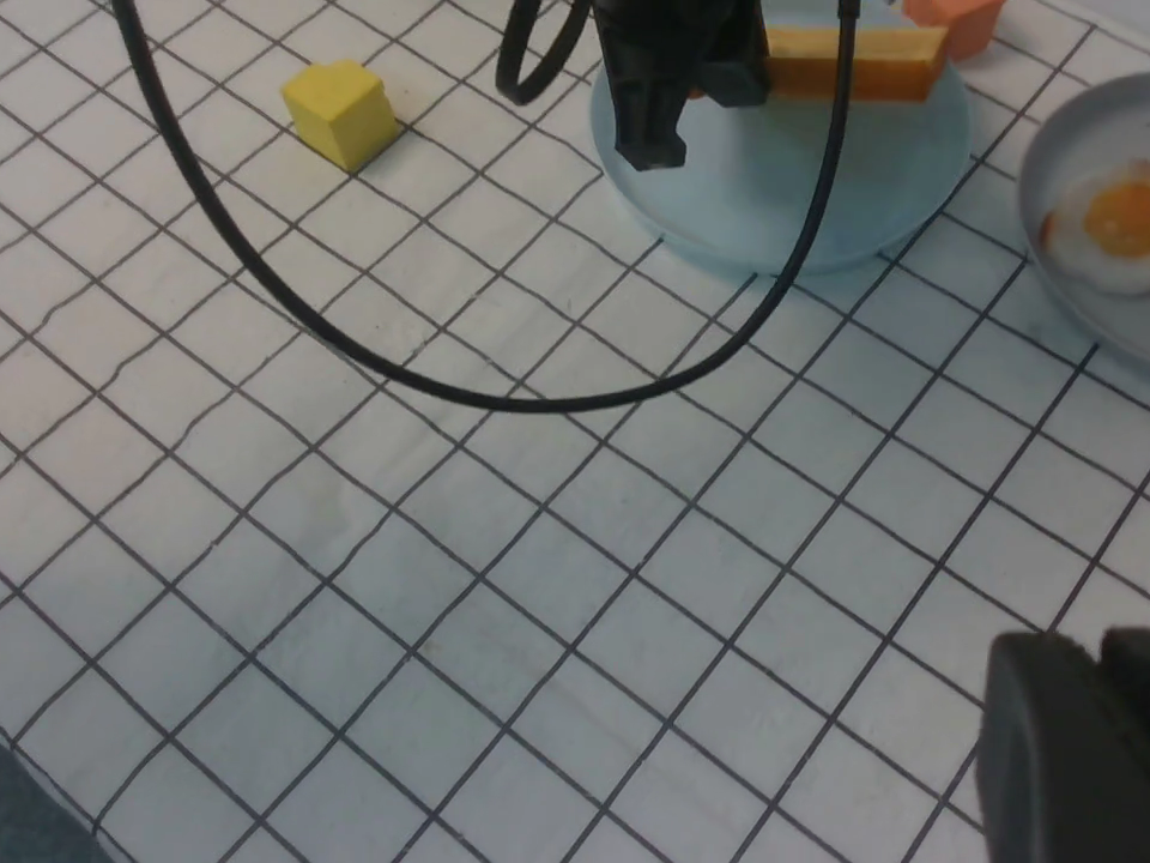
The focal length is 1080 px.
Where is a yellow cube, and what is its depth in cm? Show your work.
Pixel: (332, 94)
Edge pixels: (302, 139), (381, 82)
Size in pixels = sqrt((381 - 302)^2 + (139 - 82)^2) = 97 px
Actual size: about 5.0 cm
Depth = focal length * actual size / size in pixels = 1080 * 5.0 / 97 = 55.7 cm
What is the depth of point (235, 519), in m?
0.457
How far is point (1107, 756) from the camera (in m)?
0.089
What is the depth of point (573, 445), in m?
0.474
